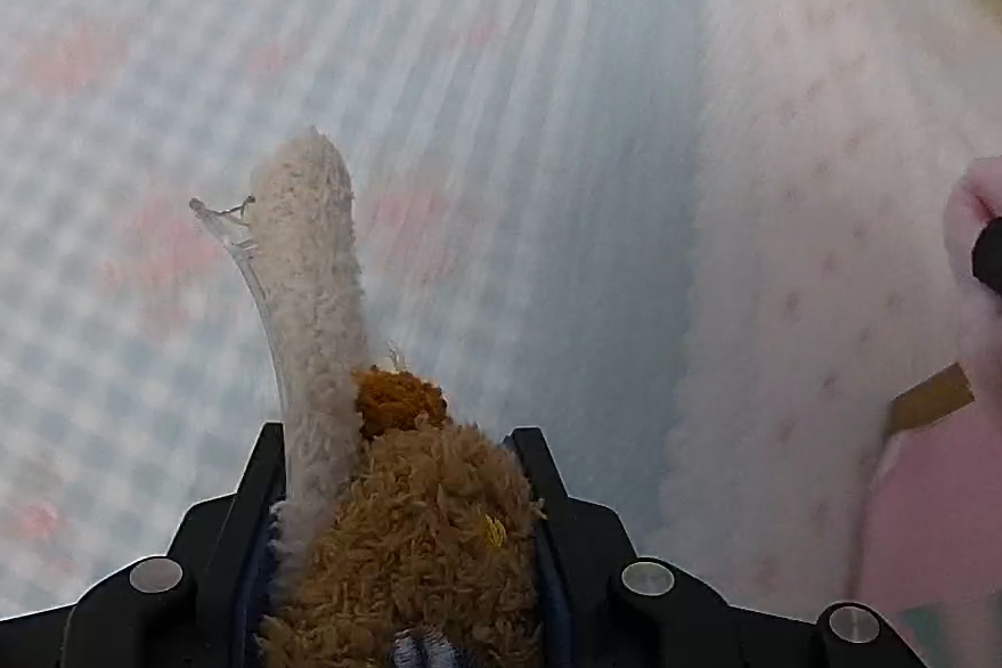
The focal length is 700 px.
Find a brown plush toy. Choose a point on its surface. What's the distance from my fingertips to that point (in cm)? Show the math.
Where the fingertips would meet: at (404, 512), depth ~ 13.1 cm
Brown plush toy: at (404, 656), depth ~ 8.2 cm
Forward = object depth - fingertip depth = 8.2 - 13.1 = -4.9 cm
Right of the fingertips ~ 0.0 cm
Down from the fingertips ~ 0.7 cm
Straight-line distance = sqrt(forward**2 + right**2 + down**2) = sqrt((-4.9)**2 + 0.0**2 + 0.7**2) = 4.9 cm
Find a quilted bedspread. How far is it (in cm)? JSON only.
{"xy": [63, 27], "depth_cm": 26.1}
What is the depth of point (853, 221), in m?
0.295
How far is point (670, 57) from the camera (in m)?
0.321
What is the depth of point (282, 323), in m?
0.104
